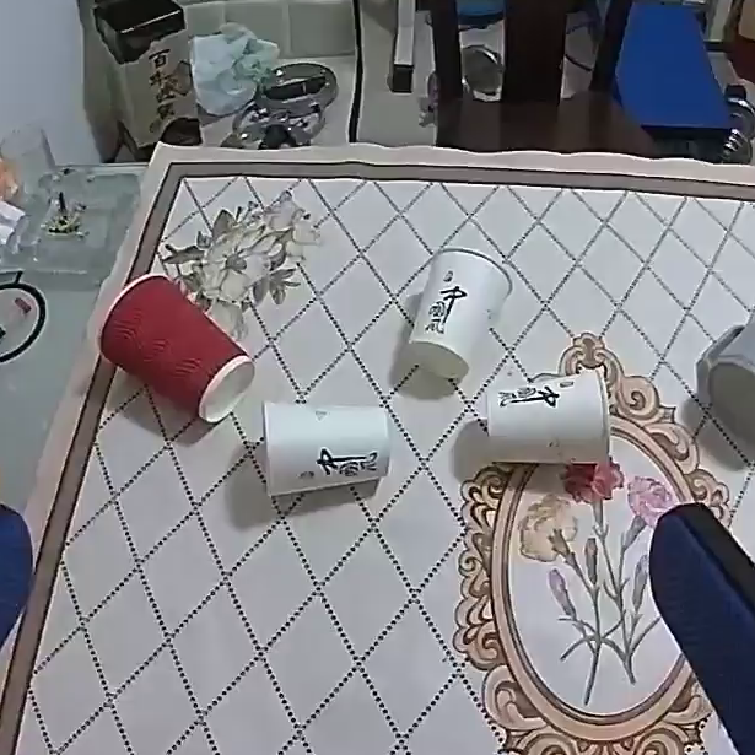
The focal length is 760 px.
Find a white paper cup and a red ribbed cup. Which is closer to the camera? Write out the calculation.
White paper cup: at (313, 449), depth ~ 52.0 cm
Red ribbed cup: at (156, 333), depth ~ 58.0 cm
Comparison: 52.0 < 58.0
Closer to the camera: white paper cup
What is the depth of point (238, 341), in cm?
65.9
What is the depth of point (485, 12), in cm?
222.6
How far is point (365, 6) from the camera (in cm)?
239.0
